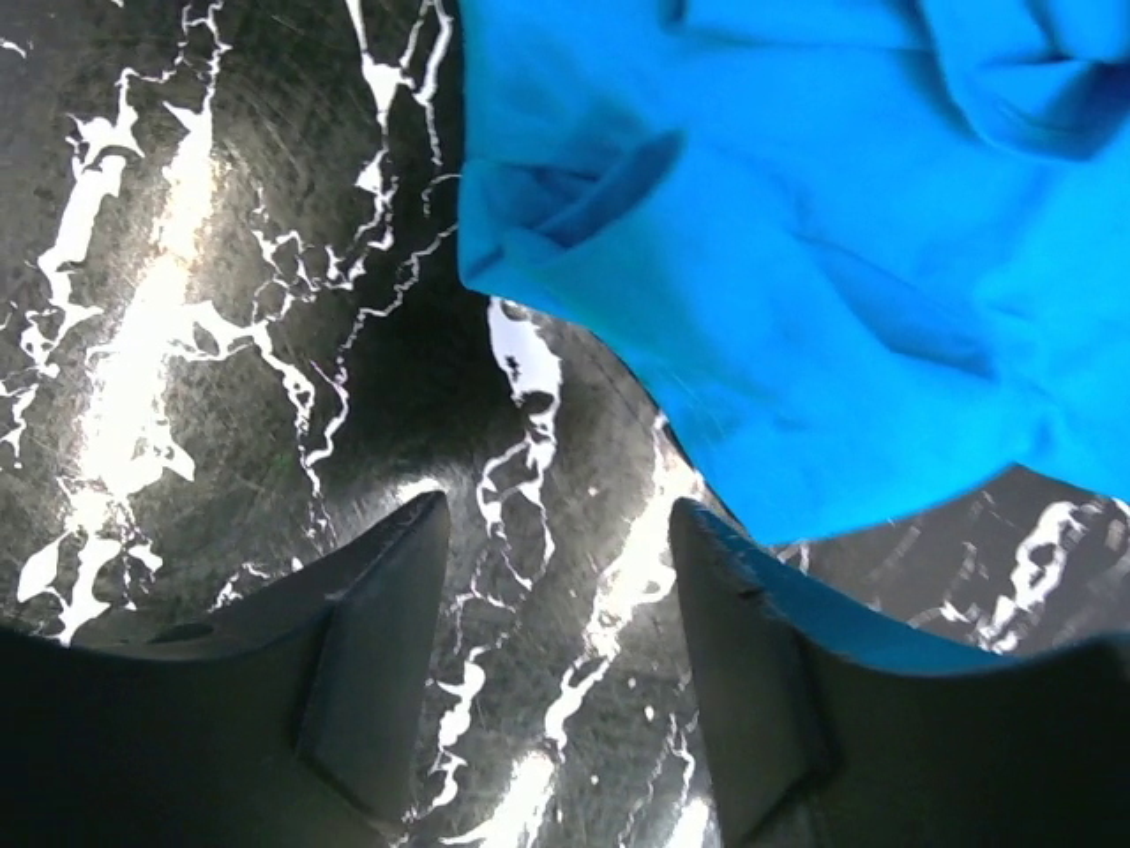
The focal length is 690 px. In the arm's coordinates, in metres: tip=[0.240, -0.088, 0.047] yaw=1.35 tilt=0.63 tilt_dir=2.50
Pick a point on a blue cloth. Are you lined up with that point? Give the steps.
Blue cloth: pixel (837, 219)
Spot straight below the gripper: (517, 459)
Gap right in the image ≈ 0.085 m
Gap up in the image ≈ 0.063 m
Image right, in the arm's axes = (cos(yaw), sin(yaw)) = (cos(1.35), sin(1.35)) = (0.219, 0.976)
Image up, in the arm's axes = (-sin(yaw), cos(yaw)) = (-0.976, 0.219)
Move = gap right × image right + gap up × image up = 0.085 × (0.219, 0.976) + 0.063 × (-0.976, 0.219) = (-0.043, 0.097) m
New position = tip + move = (0.240, -0.088) + (-0.043, 0.097) = (0.197, 0.009) m
Length of the move = √((-0.043)² + 0.097²) = 0.106 m
Lined up (within 0.02 m)? 0.106 ≥ 0.02, so no
